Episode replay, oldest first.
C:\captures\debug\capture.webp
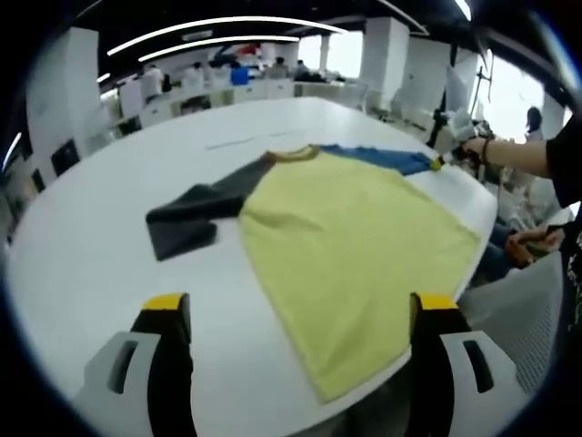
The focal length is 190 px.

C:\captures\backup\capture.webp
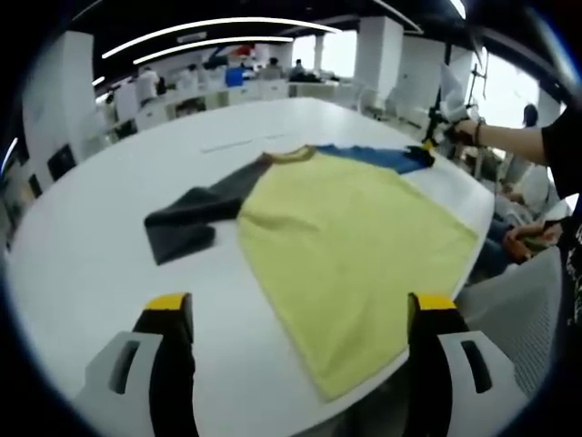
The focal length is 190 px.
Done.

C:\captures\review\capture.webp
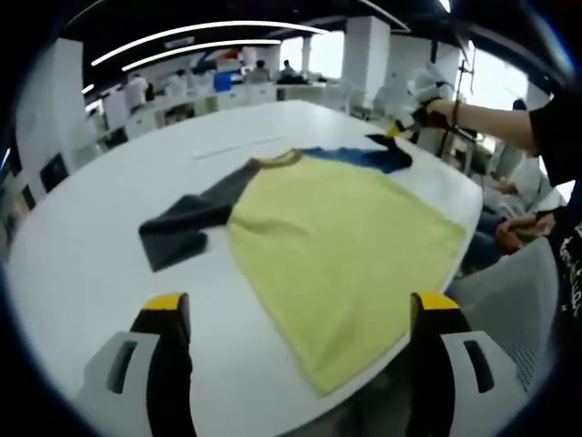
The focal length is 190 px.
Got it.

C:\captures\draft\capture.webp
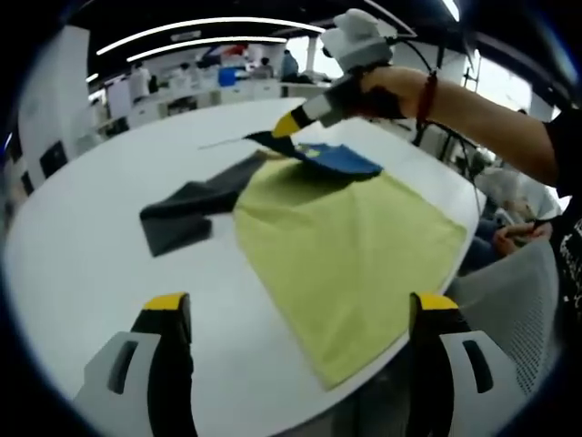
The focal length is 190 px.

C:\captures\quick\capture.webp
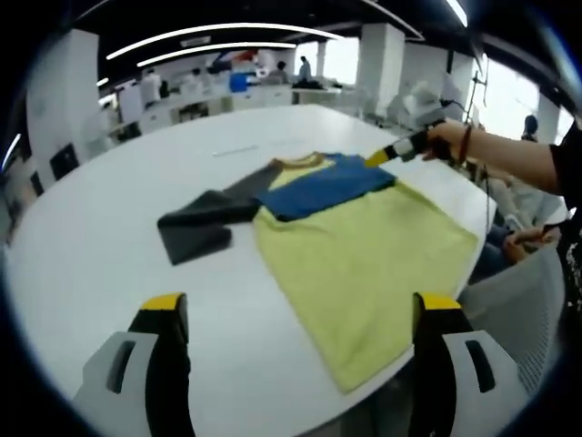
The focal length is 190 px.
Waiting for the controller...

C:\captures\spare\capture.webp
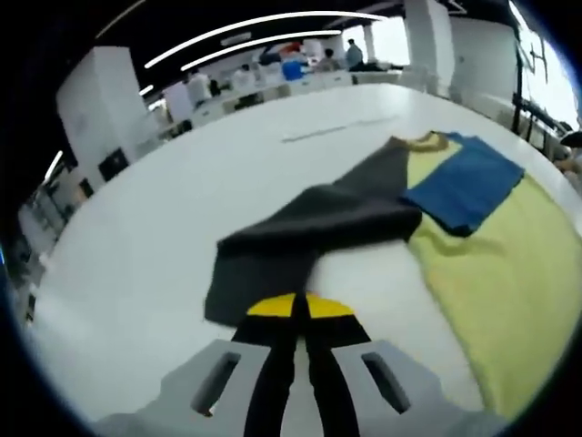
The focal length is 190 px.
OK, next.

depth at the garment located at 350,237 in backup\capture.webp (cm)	25.7
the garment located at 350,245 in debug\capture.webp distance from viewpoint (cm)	24.4
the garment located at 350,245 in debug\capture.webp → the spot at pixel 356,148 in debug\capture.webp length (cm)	32.3
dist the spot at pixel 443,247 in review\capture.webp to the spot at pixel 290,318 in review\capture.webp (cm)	26.7
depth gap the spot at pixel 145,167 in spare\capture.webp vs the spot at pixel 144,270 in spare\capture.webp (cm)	38.2
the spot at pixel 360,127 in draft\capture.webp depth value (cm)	70.7
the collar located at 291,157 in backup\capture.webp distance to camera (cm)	40.7
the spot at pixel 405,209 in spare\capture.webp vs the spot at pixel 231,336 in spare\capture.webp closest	spot at pixel 231,336 in spare\capture.webp
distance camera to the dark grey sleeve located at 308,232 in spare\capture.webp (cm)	15.6
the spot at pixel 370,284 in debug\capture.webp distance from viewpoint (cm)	20.2
